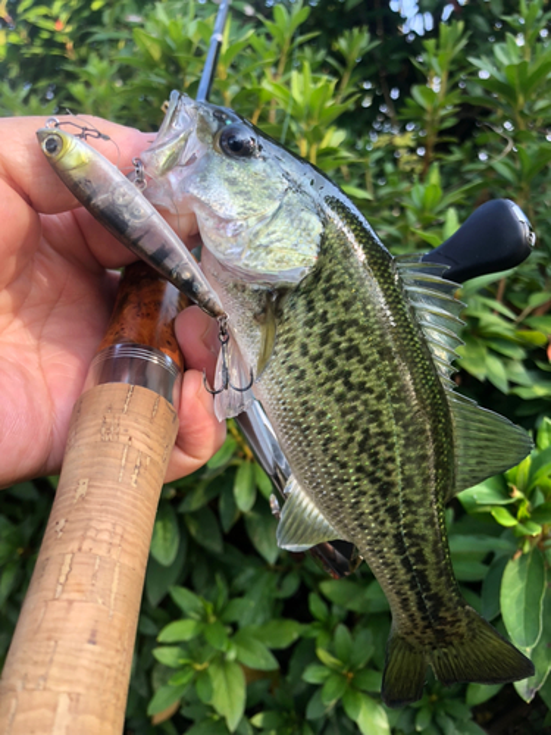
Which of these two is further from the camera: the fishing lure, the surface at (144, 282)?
Between the fishing lure and the surface at (144, 282), the object deeper in the scene is the surface at (144, 282).
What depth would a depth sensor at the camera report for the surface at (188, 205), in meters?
The camera sees the surface at (188, 205) at a depth of 0.197 m.
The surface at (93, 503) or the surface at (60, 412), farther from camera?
When the surface at (93, 503) and the surface at (60, 412) are compared by camera distance, the farther is the surface at (60, 412).
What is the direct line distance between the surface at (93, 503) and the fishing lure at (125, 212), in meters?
Taking depth into account, the surface at (93, 503) and the fishing lure at (125, 212) are 0.084 m apart.
